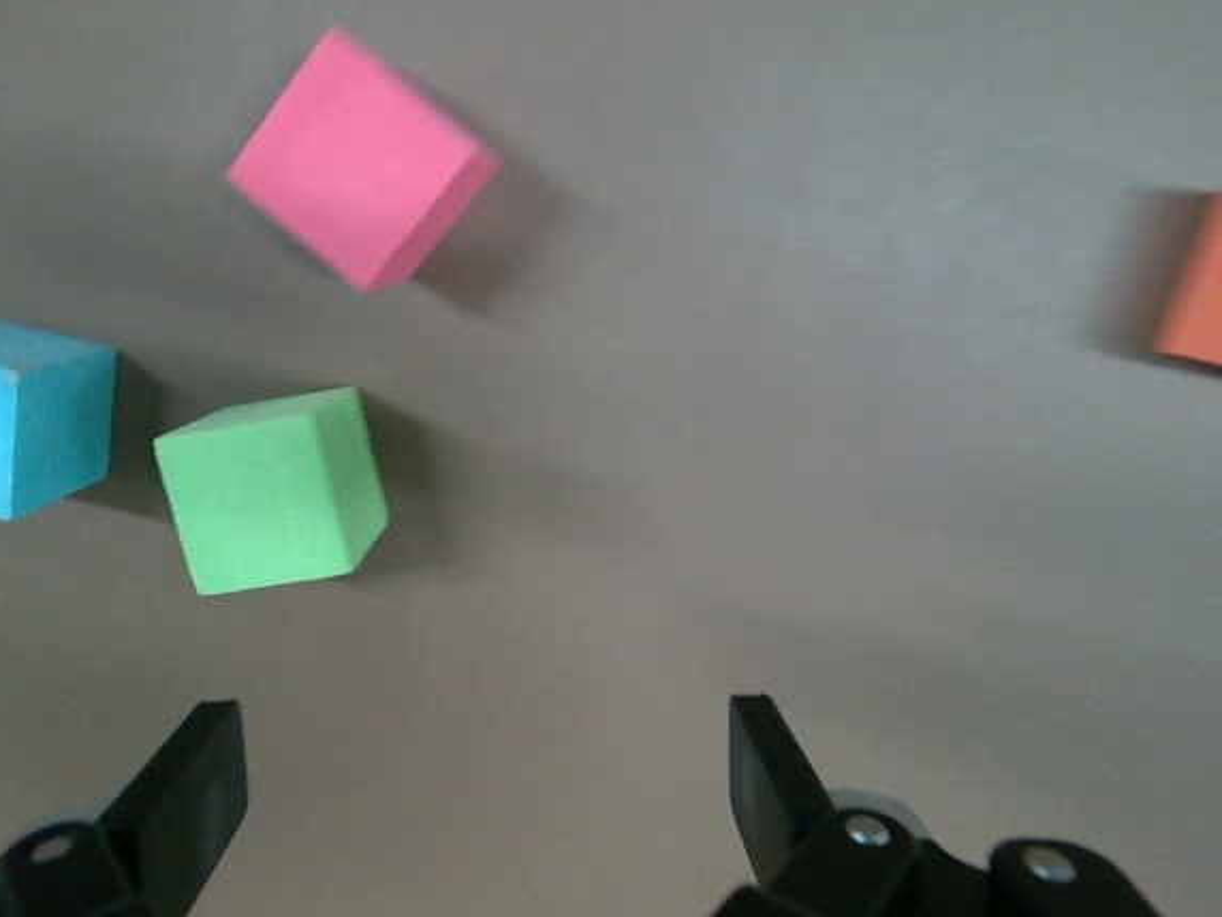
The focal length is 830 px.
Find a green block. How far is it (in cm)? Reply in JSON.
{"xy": [272, 490], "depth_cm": 28.7}
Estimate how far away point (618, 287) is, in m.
0.320
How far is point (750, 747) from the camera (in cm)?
13.3
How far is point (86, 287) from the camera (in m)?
0.342
